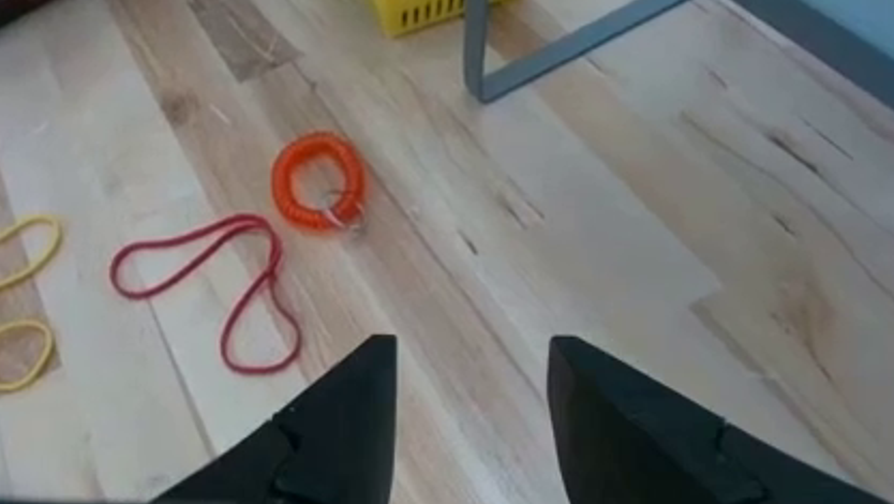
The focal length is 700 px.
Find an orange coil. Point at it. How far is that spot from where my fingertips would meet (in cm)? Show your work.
Where the fingertips would meet: at (476, 360), depth ~ 10.9 cm
Orange coil: at (318, 144), depth ~ 35.2 cm
Ahead = object depth - fingertip depth = 35.2 - 10.9 = 24.3 cm
Right of the fingertips ~ -5.6 cm
Down from the fingertips ~ -6.8 cm
Straight-line distance = sqrt(ahead**2 + right**2 + down**2) = sqrt(24.3**2 + (-5.6)**2 + (-6.8)**2) = 25.8 cm
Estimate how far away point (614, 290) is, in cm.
30.3
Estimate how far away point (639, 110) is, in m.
0.36
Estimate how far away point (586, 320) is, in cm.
29.6
